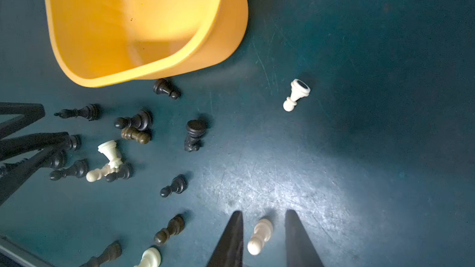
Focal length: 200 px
Within 0.044m, is the end effector aimed at the black pawn at (177, 187)?

no

Along the gripper's forward direction, how far do the fingertips have left to the black pawn at (177, 187)?

0.09m

